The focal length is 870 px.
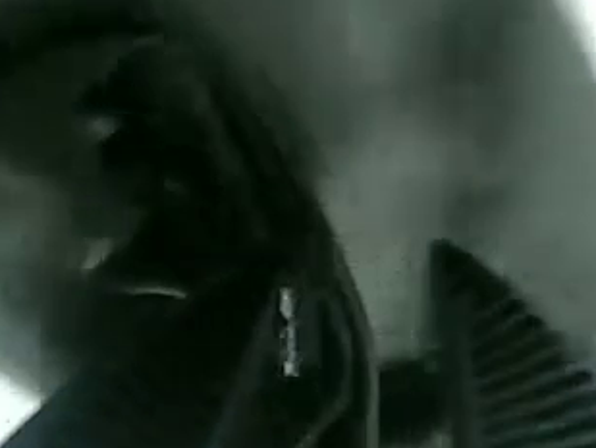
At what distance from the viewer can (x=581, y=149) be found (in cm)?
14.8

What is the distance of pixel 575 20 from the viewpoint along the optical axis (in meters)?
0.141

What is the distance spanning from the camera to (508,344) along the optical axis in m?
0.108

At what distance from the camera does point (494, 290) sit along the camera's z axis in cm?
12.1

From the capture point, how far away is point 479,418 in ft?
0.312

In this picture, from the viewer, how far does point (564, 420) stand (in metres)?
0.095

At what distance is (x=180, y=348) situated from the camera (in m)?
0.109

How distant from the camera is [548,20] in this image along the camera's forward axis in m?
0.139
